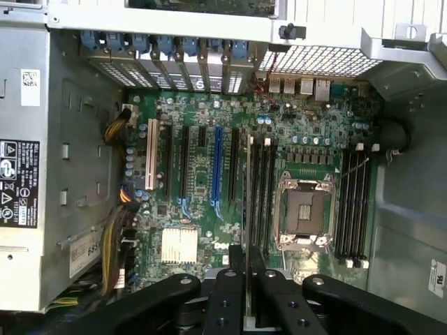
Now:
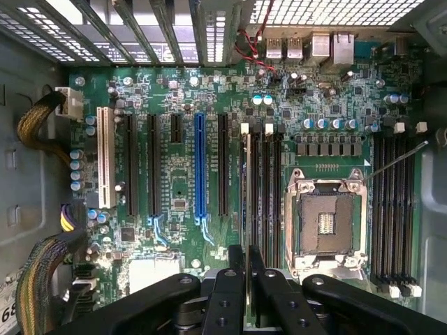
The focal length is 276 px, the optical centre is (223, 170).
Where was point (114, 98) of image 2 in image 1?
[159, 112]
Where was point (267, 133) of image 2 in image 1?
[265, 144]
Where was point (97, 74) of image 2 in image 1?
[148, 94]
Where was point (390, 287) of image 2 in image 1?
[347, 260]
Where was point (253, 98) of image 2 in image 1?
[258, 118]
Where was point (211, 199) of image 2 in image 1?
[223, 188]
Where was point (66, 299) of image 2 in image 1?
[119, 251]
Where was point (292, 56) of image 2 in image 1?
[287, 91]
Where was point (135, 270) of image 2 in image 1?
[166, 236]
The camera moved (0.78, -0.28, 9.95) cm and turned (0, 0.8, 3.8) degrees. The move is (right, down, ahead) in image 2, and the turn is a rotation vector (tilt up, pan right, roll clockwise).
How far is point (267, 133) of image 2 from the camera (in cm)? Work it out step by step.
Match in image 1: (265, 144)
Lens distortion: small
Without the rotation = (265, 144) rotated by (0, -0.8, -3.8) degrees = (259, 141)
Shift in x = 259 - 267 = -8 px, too small to triangulate
Depth by eye ≈ 23.1 cm
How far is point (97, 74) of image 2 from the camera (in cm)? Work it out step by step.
Match in image 1: (148, 94)
Lens distortion: small
Without the rotation = (148, 94) rotated by (0, -0.8, -3.8) degrees = (139, 99)
Shift in x = 139 - 97 = 42 px
Pixels from centre = 139 - 223 = -84 px
Depth = (focal length * move right - pixels from centre * move ahead) / shift = (276 * 0.78 - (-84) * 9.95) / 42 = (215.28 - (-835.8)) / 42 = 1051.08 / 42 = 25.0 cm
